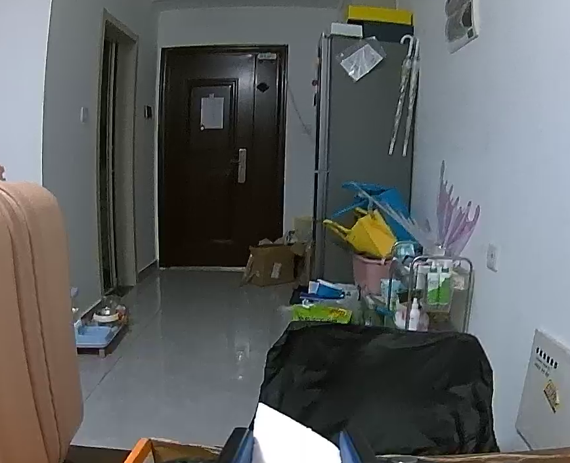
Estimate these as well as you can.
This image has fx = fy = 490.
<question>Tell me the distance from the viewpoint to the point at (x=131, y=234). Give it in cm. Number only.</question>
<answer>374</answer>
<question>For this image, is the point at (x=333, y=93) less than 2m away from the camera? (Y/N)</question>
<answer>N</answer>
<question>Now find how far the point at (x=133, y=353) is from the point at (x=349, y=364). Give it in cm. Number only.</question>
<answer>187</answer>
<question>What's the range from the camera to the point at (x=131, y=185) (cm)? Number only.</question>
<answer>371</answer>
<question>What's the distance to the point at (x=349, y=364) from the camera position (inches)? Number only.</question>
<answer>41</answer>
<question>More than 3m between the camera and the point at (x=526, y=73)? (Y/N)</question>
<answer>N</answer>
